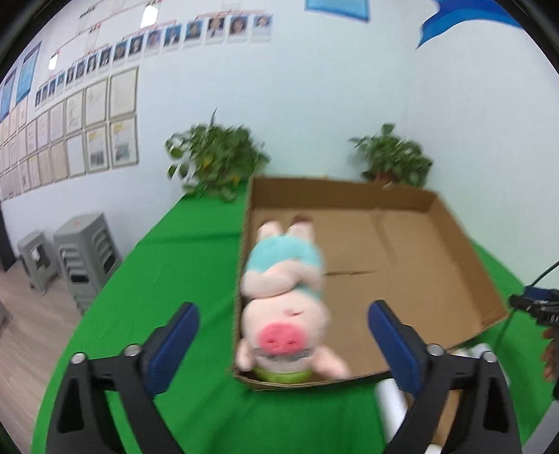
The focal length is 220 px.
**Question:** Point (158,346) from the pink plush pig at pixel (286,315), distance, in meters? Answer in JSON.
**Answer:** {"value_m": 0.176}

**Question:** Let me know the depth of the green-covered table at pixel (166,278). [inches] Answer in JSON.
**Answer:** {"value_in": 17.3}

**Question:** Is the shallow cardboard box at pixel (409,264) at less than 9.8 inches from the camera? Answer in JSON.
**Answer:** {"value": false}

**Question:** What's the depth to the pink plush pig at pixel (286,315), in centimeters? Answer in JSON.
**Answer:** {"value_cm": 23.0}

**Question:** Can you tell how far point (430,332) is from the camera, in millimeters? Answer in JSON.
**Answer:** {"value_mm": 287}

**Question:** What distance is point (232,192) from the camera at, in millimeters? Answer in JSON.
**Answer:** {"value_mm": 949}

